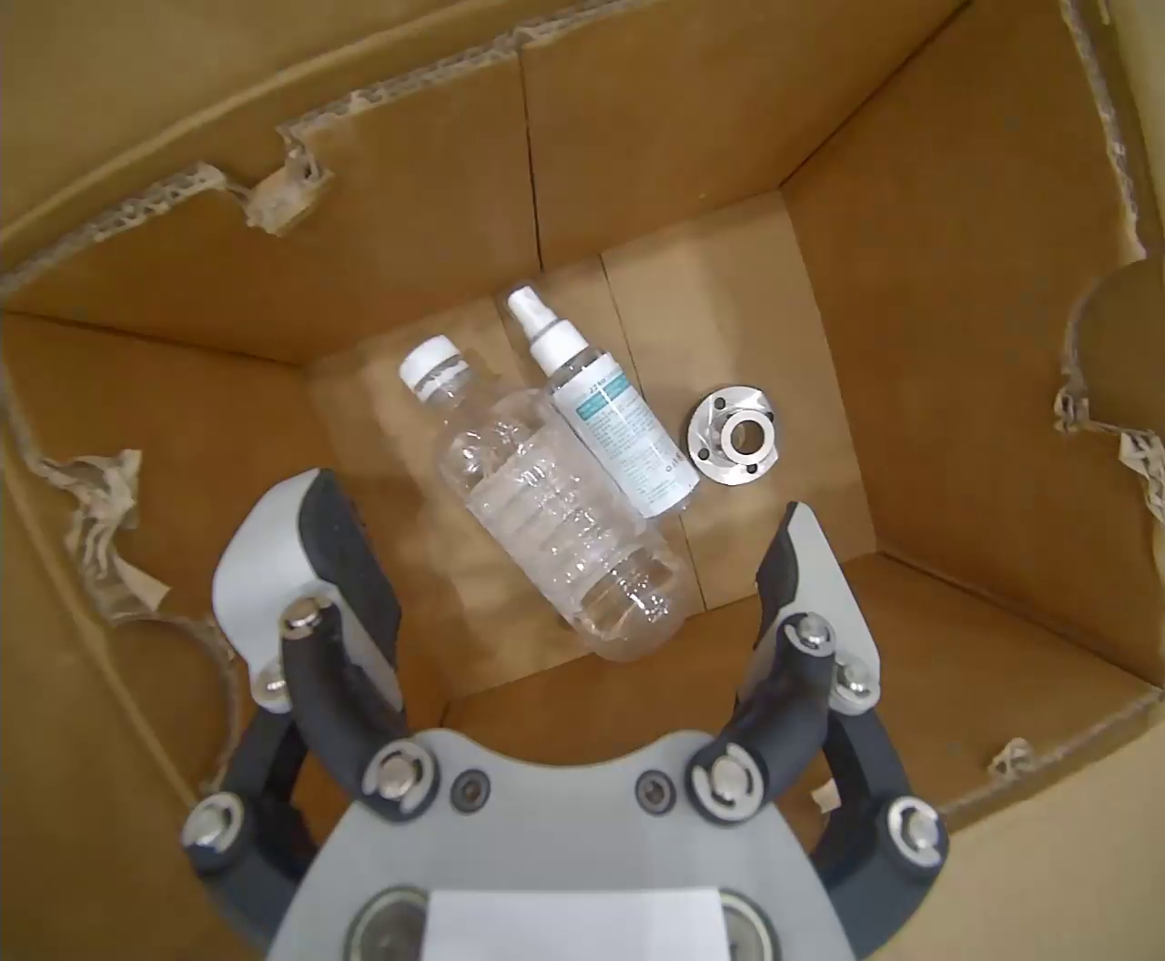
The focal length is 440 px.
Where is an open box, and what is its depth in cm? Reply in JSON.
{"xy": [910, 227], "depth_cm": 16.7}
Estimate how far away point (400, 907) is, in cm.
4.7
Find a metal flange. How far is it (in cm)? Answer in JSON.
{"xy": [733, 438], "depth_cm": 24.9}
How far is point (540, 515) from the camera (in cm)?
18.5
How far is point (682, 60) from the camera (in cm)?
10.5
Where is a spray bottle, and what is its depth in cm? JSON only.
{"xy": [610, 428], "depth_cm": 21.5}
